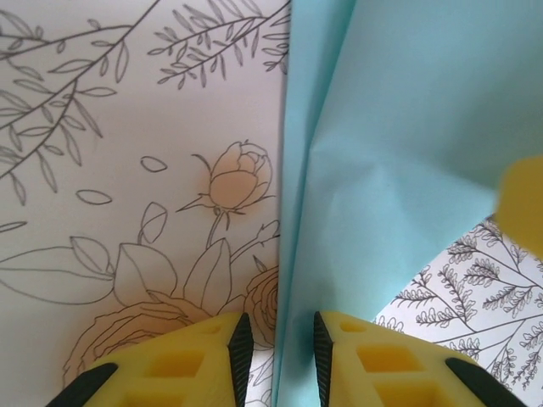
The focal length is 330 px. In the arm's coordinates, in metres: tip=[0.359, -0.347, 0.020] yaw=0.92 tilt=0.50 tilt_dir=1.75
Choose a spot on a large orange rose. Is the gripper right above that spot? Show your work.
Large orange rose: at (260, 301)
Spot straight below the gripper: (277, 320)
Offset right in the image ≈ -0.005 m
Offset up in the image ≈ 0.006 m
Image right, in the arm's axes = (cos(yaw), sin(yaw)) = (cos(0.92), sin(0.92)) = (0.606, 0.796)
Image up, in the arm's axes = (-sin(yaw), cos(yaw)) = (-0.796, 0.606)
Move = offset right × image right + offset up × image up = -0.005 × (0.606, 0.796) + 0.006 × (-0.796, 0.606) = (-0.008, 0.000) m
New position = tip + move = (0.359, -0.347) + (-0.008, 0.000) = (0.351, -0.347) m
Distance to move = √((-0.008)² + 0.000²) = 0.008 m
Lined up (within 0.02 m)? 0.008 < 0.02, so yes
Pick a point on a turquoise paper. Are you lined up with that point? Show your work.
Turquoise paper: at (434, 102)
Spot straight below the gripper: (277, 320)
Offset right in the image ≈ 0.041 m
Offset up in the image ≈ 0.062 m
Image right, in the arm's axes = (cos(yaw), sin(yaw)) = (cos(0.92), sin(0.92)) = (0.606, 0.796)
Image up, in the arm's axes = (-sin(yaw), cos(yaw)) = (-0.796, 0.606)
Move = offset right × image right + offset up × image up = 0.041 × (0.606, 0.796) + 0.062 × (-0.796, 0.606) = (-0.025, 0.070) m
New position = tip + move = (0.359, -0.347) + (-0.025, 0.070) = (0.334, -0.277) m
Distance to move = √((-0.025)² + 0.070²) = 0.074 m
Lined up (within 0.02 m)? 0.074 ≥ 0.02, so no
